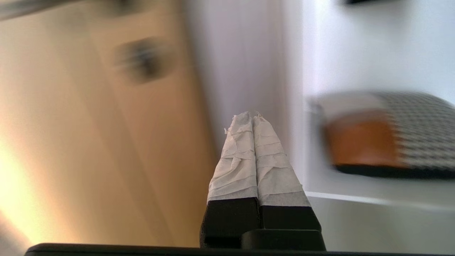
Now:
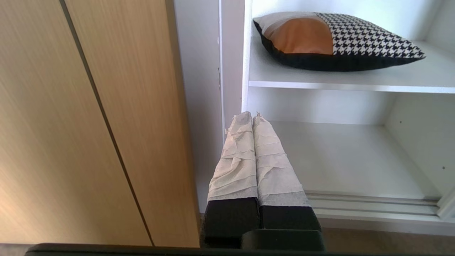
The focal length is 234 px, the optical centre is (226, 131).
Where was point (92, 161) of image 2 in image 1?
out of view
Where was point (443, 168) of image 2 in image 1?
out of view
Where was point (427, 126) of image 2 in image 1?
out of view
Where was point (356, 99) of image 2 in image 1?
out of view
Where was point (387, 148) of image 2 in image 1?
out of view
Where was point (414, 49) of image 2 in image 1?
out of view
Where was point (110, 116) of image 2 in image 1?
out of view
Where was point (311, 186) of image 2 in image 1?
out of view
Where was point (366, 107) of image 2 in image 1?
out of view
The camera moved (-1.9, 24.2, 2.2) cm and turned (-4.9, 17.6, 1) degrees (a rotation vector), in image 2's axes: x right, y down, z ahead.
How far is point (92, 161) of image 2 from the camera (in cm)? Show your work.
In image 1: out of view, so can't triangulate
Estimated depth ≈ 46.5 cm
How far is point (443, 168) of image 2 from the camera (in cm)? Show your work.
In image 1: out of view, so can't triangulate
Estimated depth ≈ 81.0 cm
